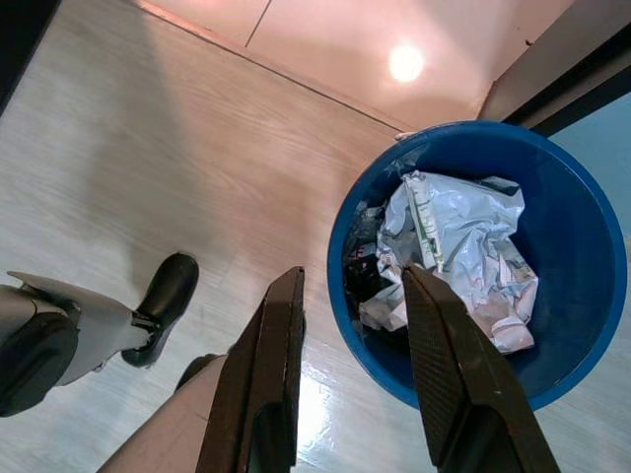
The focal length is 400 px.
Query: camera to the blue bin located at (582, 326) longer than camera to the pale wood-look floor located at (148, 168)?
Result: No.
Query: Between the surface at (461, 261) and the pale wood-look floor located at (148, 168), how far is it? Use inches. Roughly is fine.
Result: 21
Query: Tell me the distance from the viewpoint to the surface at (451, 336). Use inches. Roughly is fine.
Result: 3
